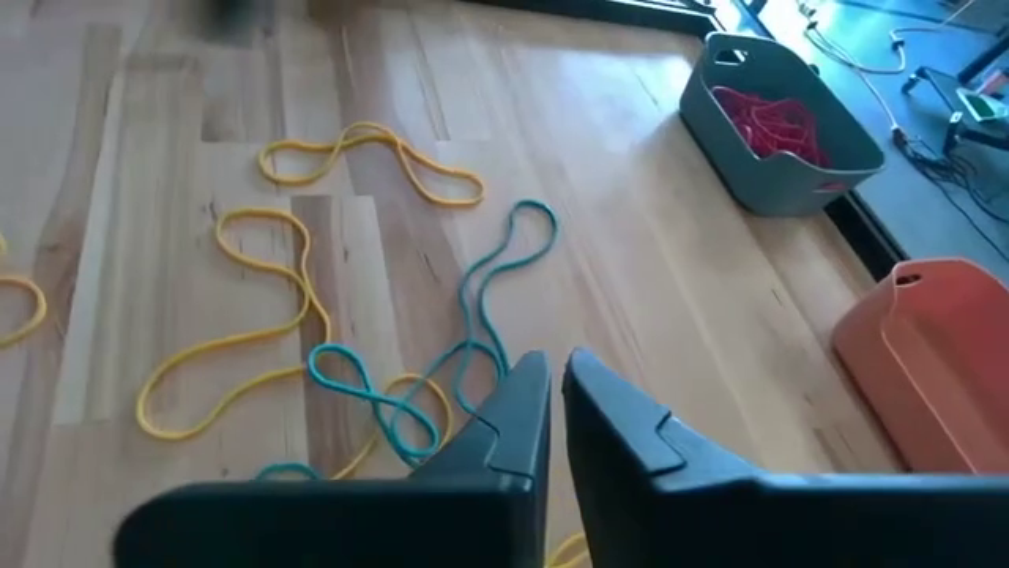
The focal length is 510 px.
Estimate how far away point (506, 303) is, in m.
0.277
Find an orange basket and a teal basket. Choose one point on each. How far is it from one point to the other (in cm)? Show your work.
Orange basket: pixel (923, 333), depth ~ 35.1 cm
Teal basket: pixel (779, 186), depth ~ 35.9 cm
Gap in the image plane ~ 14.1 cm
Depth gap = 35.9 - 35.1 = 0.8 cm
Distance = sqrt(gap in the image plane**2 + depth gap**2) = sqrt(14.1**2 + 0.8**2) = 14.1 cm
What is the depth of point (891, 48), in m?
3.202
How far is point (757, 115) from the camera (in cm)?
41.3
